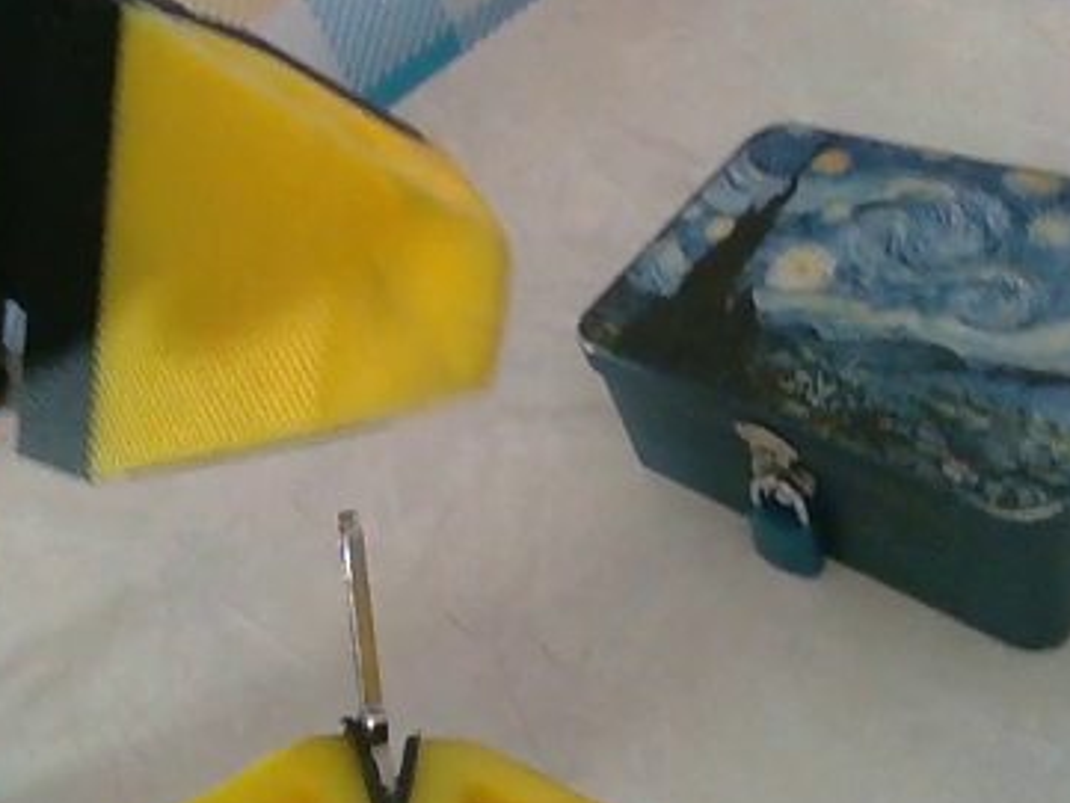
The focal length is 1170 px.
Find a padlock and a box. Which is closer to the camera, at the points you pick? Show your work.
Padlock: pixel (778, 520), depth ≈ 39.2 cm
Box: pixel (979, 357), depth ≈ 34.4 cm
Compare the depths: 34.4 < 39.2
Answer: box
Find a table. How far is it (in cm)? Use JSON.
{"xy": [861, 48], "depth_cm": 58.3}
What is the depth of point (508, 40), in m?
0.735
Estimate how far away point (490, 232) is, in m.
0.111
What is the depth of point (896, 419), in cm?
34.1
